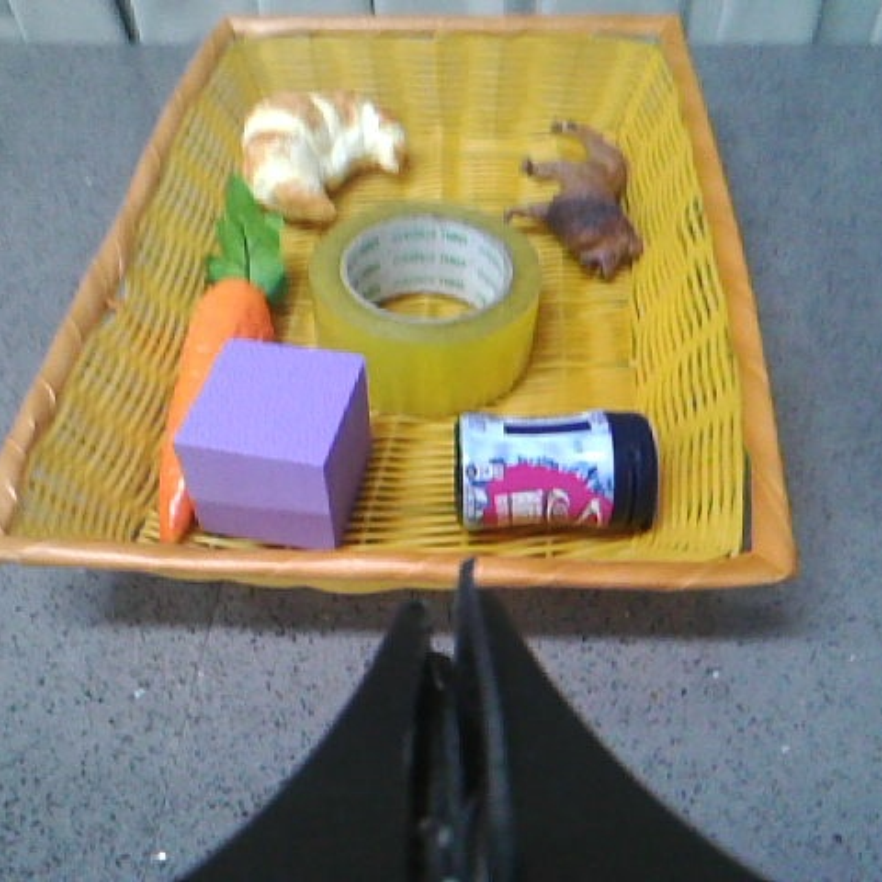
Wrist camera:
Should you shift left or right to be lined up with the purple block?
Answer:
left
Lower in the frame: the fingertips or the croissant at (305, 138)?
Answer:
the fingertips
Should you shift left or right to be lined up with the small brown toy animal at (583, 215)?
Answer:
right
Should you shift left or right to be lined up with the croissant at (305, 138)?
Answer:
left
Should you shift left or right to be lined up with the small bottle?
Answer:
right
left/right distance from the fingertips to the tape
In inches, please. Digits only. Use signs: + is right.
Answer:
-0.3
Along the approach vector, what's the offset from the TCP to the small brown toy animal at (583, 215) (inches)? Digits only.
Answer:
15.4
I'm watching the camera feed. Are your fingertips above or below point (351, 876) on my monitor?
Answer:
above
